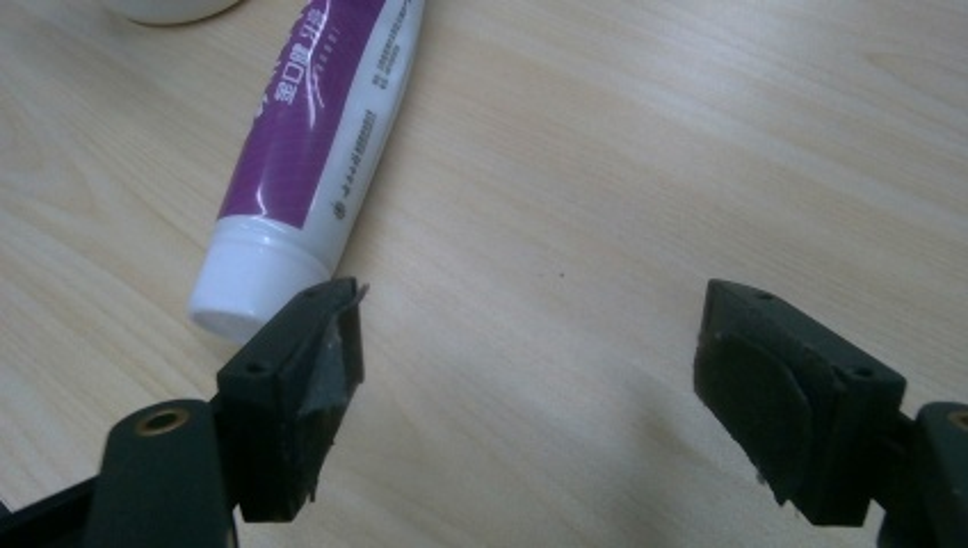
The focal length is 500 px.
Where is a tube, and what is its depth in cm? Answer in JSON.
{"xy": [334, 92], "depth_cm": 13.7}
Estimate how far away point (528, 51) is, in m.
0.177
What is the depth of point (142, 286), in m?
0.141
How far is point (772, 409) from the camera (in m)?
0.073
